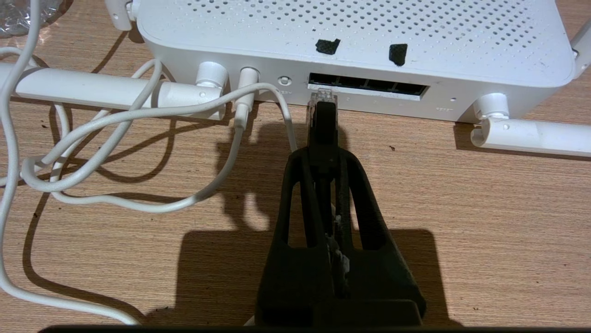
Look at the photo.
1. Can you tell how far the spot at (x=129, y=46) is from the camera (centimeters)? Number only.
16.7
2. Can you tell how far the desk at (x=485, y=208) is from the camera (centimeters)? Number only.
14.7
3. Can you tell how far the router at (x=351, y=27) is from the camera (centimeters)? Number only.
13.7
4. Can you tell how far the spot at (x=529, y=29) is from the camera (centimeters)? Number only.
14.6
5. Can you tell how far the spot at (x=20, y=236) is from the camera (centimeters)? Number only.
12.9
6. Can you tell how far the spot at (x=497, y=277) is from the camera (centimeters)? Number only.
13.5
